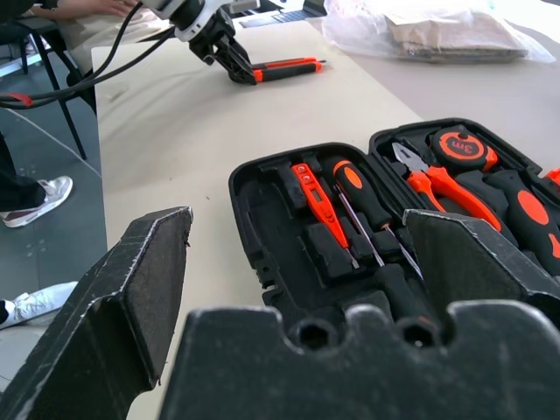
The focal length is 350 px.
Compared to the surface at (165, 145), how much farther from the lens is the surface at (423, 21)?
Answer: roughly 14.9 cm
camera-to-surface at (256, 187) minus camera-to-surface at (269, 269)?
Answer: roughly 8.0 cm
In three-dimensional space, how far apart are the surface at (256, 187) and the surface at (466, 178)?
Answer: roughly 19.7 cm
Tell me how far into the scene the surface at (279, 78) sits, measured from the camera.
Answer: roughly 51.4 cm
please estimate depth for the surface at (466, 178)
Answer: roughly 32.8 cm
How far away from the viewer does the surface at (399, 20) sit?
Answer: roughly 56.0 cm
